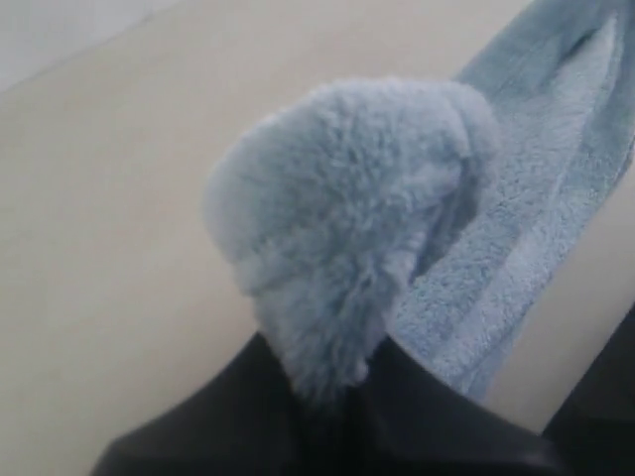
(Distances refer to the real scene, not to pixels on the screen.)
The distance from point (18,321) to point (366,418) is 46.3 cm.
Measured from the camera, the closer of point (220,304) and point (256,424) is point (256,424).
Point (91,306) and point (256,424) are 42.9 cm apart.
